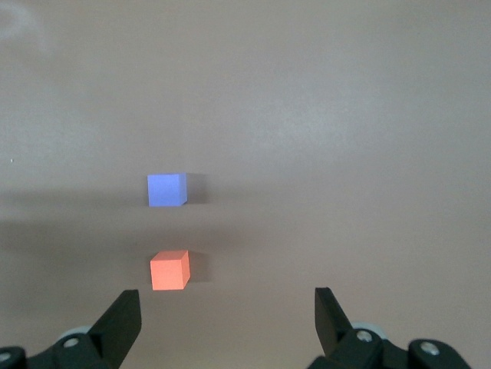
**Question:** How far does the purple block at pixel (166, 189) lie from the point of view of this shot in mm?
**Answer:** 563 millimetres

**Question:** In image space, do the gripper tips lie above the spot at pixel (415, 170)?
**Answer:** No

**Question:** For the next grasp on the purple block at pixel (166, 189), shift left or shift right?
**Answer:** Left

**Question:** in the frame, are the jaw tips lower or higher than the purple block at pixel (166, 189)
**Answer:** Lower

